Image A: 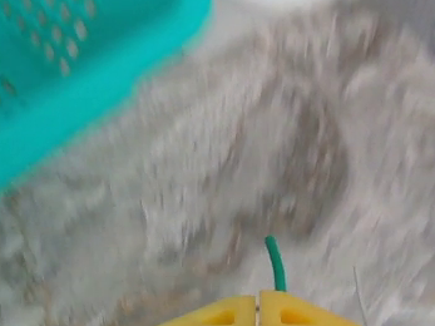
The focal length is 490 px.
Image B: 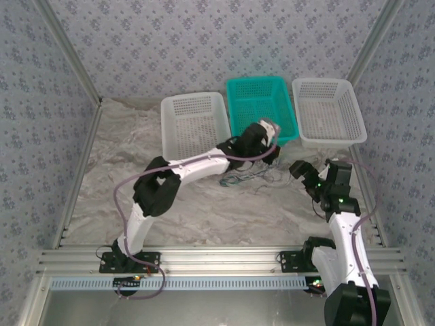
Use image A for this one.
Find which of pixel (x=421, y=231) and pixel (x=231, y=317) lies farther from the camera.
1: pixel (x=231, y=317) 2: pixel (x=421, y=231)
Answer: 2: pixel (x=421, y=231)
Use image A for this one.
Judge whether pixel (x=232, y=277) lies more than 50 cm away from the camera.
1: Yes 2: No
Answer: 2: No
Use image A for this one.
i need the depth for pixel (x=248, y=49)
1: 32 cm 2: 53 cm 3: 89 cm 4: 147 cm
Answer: 1: 32 cm
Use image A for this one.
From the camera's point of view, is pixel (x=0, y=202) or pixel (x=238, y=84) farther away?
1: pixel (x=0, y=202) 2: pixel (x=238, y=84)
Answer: 2: pixel (x=238, y=84)
